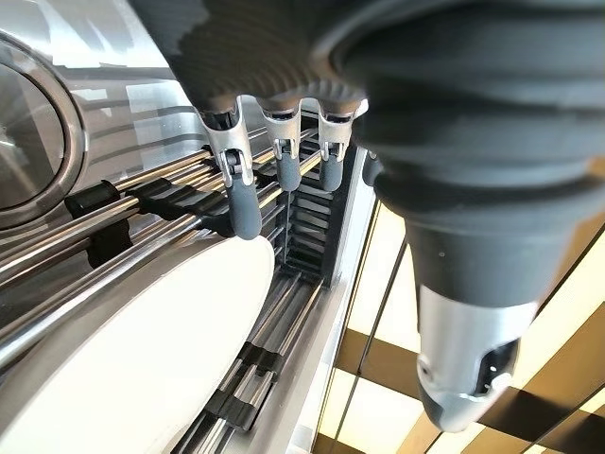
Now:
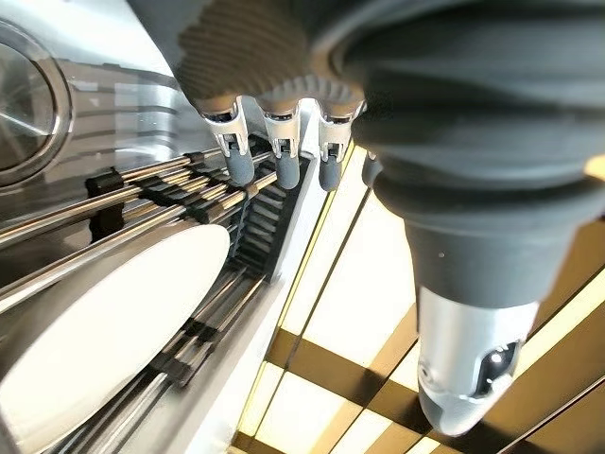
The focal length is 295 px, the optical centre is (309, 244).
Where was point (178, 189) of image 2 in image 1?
[190, 192]
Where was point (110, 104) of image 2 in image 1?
[125, 112]
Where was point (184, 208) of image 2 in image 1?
[200, 217]
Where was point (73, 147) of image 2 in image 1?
[95, 170]
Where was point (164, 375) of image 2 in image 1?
[223, 422]
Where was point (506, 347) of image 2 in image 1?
on the gripper
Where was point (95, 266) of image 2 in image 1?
[52, 336]
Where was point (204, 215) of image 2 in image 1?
[226, 223]
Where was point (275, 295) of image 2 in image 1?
[338, 300]
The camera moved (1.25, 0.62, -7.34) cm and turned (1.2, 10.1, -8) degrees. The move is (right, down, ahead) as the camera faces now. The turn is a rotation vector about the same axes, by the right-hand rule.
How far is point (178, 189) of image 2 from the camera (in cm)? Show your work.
In image 1: (190, 192)
Lens distortion: small
Without the rotation = (190, 192) rotated by (-1.2, -10.1, 8) degrees = (134, 173)
Disparity in x = 134 - 178 = -44 px
Pixels from centre = 134 - 309 = -175 px
Depth = (focal length * move right - pixels from centre * move ahead) / disparity = (295 * 1.25 - (-175) * (-7.34)) / (-44) = (368.75 - 1284.5) / (-44) = -915.75 / (-44) = 20.8 cm
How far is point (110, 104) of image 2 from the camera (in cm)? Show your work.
In image 1: (125, 112)
Lens distortion: small
Without the rotation = (125, 112) rotated by (-1.2, -10.1, 8) degrees = (70, 71)
Disparity in x = 70 - 110 = -40 px
Pixels from centre = 70 - 309 = -239 px
Depth = (focal length * move right - pixels from centre * move ahead) / disparity = (295 * 1.25 - (-239) * (-7.34)) / (-40) = (368.75 - 1754.26) / (-40) = -1385.51 / (-40) = 34.6 cm
